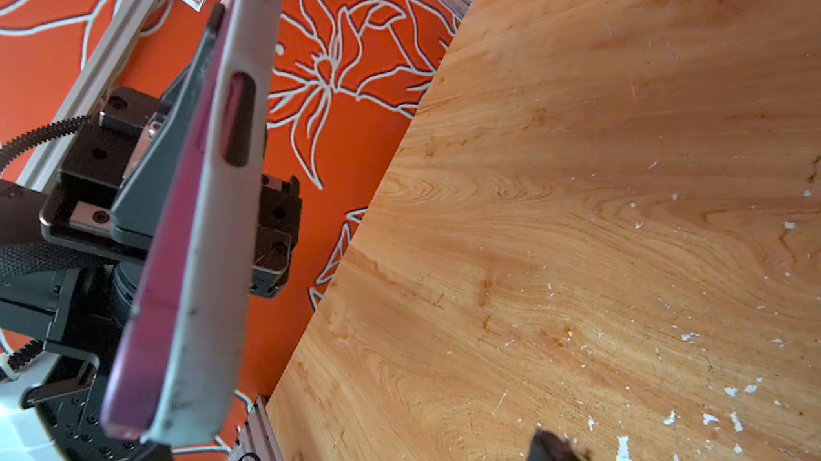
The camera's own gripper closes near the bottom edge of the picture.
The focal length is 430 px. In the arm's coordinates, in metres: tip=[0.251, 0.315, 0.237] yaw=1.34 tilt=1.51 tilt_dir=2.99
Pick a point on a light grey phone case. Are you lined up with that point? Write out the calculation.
Light grey phone case: at (228, 234)
Going straight down, the gripper lands: below the image
Offset right in the image ~ 0.028 m
Offset up in the image ~ 0.007 m
Image right, in the arm's axes = (cos(yaw), sin(yaw)) = (cos(1.34), sin(1.34)) = (0.229, 0.973)
Image up, in the arm's axes = (-sin(yaw), cos(yaw)) = (-0.973, 0.229)
Move = offset right * image right + offset up * image up = 0.028 * (0.229, 0.973) + 0.007 * (-0.973, 0.229) = (0.000, 0.029) m
Target = tip + move = (0.251, 0.315) + (0.000, 0.029) = (0.251, 0.344) m
Length of the move = sqrt(0.000**2 + 0.029**2) = 0.029 m
Lined up (within 0.02 m)? 0.029 >= 0.02, so no
